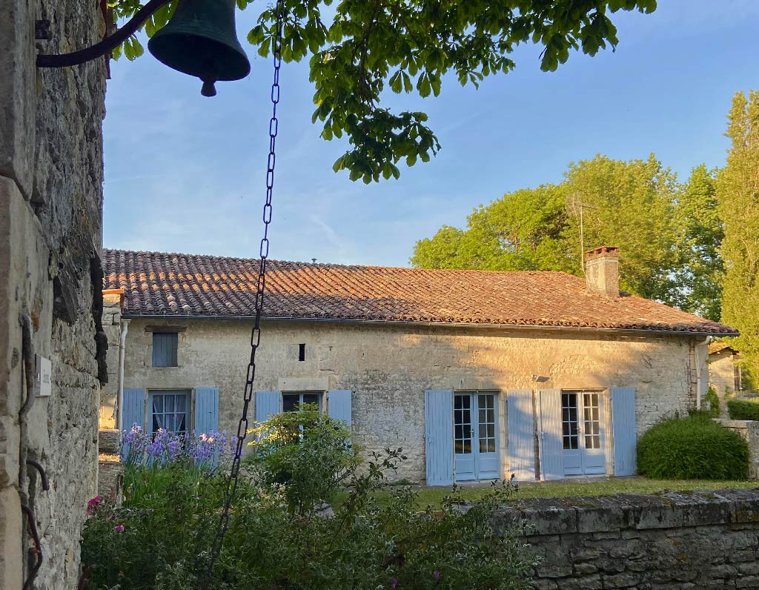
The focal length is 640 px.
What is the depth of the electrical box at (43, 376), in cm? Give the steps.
Edge pixels: (43, 356), (43, 397)
Real size ~ 11.2 cm
Size in pixels = 397 - 356 = 41 px
Depth = focal length * real size / size in pixels = 640 * 11.2 / 41 = 174.8 cm
